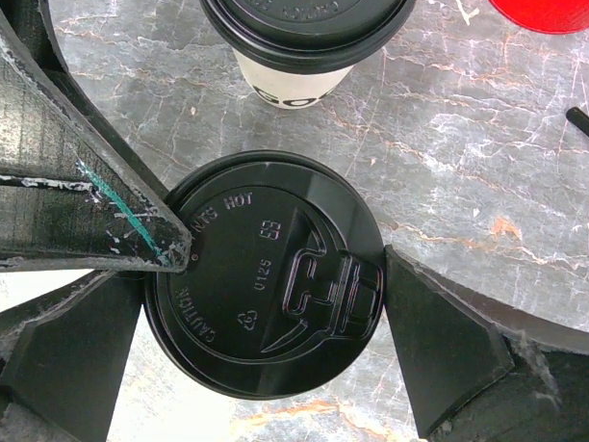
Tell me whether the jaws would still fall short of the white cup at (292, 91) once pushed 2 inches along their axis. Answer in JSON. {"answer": true}
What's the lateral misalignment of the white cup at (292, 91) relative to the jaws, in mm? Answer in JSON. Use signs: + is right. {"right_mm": 15}
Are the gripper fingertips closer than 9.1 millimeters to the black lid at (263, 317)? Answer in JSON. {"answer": false}
